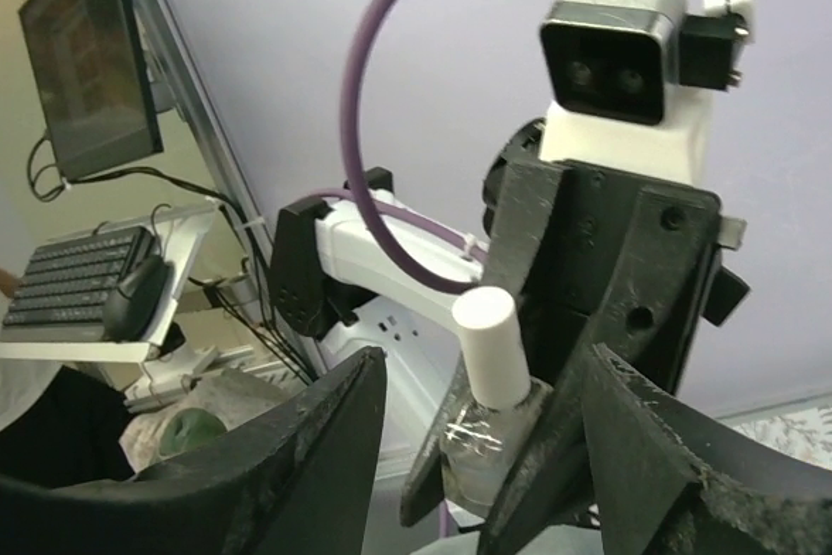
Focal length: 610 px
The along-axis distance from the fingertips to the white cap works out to 7 mm.
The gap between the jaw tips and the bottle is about 27 mm.
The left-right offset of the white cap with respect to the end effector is 1 mm right.
